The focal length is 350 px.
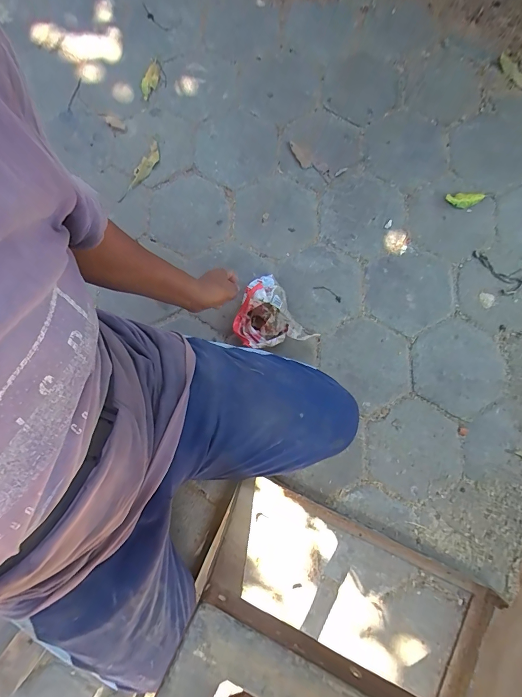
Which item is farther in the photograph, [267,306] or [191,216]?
[191,216]

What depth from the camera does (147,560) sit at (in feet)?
1.46

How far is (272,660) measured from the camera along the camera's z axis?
20.9 cm

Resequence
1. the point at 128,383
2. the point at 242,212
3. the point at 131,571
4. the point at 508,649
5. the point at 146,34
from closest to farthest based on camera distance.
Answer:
the point at 508,649 < the point at 128,383 < the point at 131,571 < the point at 242,212 < the point at 146,34

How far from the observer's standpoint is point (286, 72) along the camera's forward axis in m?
0.88

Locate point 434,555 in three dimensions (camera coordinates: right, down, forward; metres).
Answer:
(0.343, 0.408, 0.688)

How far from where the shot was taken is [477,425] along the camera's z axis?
0.73m

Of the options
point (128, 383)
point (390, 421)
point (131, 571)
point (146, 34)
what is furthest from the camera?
point (146, 34)

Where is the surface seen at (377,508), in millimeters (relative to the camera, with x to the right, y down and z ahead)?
(237, 325, 711)

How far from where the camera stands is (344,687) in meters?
0.21

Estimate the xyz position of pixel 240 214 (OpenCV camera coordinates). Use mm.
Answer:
(-48, -319, 832)

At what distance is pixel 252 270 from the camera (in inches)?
31.55

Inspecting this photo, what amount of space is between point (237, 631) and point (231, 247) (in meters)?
0.73

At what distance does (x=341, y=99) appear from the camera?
32.91 inches

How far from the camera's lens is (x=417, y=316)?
2.528 feet

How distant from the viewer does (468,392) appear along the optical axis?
0.74m

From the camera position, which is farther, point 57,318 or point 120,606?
point 120,606

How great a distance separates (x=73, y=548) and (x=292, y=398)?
31.3 centimetres

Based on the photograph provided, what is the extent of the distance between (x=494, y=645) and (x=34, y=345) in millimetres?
319

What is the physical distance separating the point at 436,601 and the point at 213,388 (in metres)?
0.63

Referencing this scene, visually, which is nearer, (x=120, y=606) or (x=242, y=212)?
(x=120, y=606)

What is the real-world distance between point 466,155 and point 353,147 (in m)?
0.25

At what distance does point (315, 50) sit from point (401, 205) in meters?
0.44
